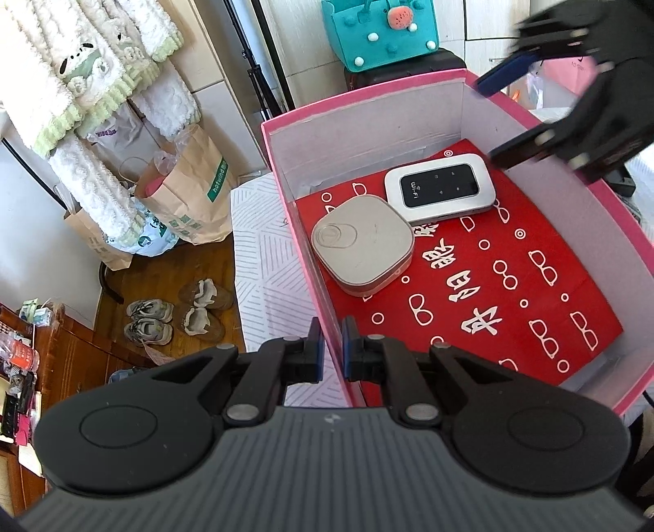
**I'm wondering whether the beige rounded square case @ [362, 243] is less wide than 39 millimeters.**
No

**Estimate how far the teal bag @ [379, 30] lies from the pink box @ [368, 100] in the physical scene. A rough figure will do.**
61 centimeters

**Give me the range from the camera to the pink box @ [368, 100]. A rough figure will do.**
25 centimeters

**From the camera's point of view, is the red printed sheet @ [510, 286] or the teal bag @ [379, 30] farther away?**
The teal bag

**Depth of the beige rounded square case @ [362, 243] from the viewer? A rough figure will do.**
24 centimeters

